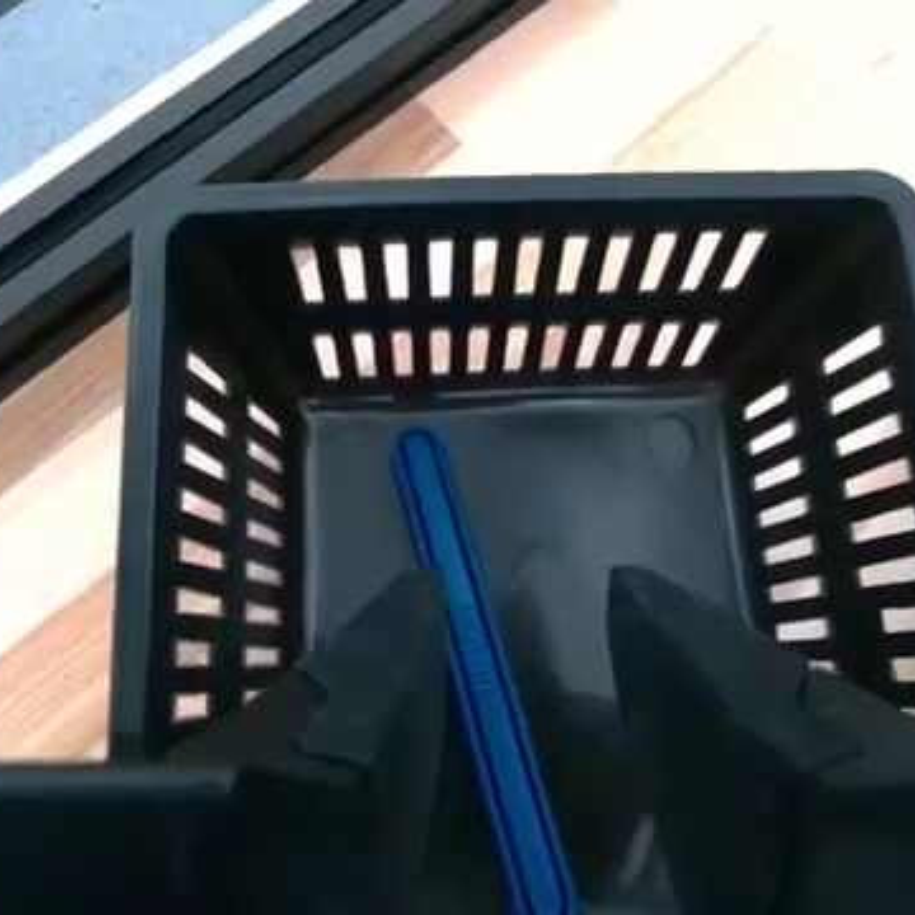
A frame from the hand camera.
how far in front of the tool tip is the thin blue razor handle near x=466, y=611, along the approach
Roughly 1.0 in.
